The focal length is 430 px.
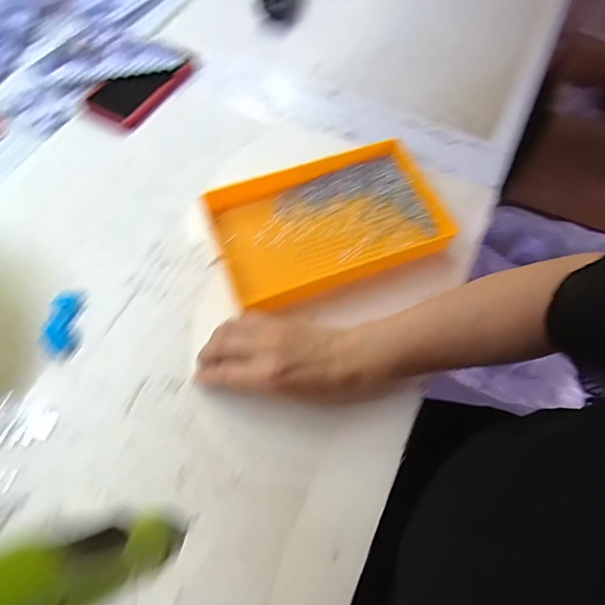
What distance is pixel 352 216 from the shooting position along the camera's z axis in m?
0.485

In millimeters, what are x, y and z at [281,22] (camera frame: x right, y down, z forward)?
(-33, -432, 664)

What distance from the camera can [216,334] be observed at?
1.280ft

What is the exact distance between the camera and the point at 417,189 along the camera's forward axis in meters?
0.491

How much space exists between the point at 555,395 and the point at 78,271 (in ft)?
2.413

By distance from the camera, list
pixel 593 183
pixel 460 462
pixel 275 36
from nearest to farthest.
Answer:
pixel 460 462
pixel 275 36
pixel 593 183

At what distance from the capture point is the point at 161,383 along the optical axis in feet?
1.346

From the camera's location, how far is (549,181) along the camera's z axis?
3.842 feet

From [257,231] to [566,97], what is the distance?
1271mm

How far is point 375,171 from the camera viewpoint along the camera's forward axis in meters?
0.515

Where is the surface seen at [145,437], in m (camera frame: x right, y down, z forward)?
(-0.141, 0.121, 0.385)

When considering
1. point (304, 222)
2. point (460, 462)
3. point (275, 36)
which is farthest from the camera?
point (275, 36)

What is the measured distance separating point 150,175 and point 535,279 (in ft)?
1.430

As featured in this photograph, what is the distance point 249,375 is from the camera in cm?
36.1

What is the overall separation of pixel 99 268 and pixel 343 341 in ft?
0.930

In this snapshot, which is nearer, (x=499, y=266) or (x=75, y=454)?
(x=75, y=454)

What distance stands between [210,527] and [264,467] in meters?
0.064

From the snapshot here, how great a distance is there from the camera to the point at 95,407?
39.9cm

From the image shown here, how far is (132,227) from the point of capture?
50.0 centimetres

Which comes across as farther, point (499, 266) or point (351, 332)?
point (499, 266)

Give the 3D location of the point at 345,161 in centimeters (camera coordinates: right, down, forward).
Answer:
(5.0, -16.5, 50.0)

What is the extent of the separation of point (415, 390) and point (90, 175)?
0.453 metres

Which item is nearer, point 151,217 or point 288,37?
point 151,217
